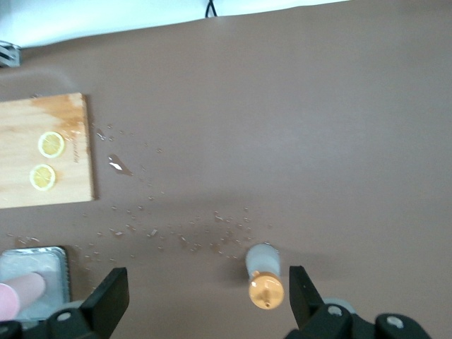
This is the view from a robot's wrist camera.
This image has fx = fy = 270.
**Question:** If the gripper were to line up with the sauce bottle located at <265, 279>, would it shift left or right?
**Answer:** Right.

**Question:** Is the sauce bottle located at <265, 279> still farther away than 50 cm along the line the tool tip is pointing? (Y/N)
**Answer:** N.

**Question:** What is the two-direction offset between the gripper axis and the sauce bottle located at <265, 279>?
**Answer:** Right 7.3 cm, down 14.2 cm.

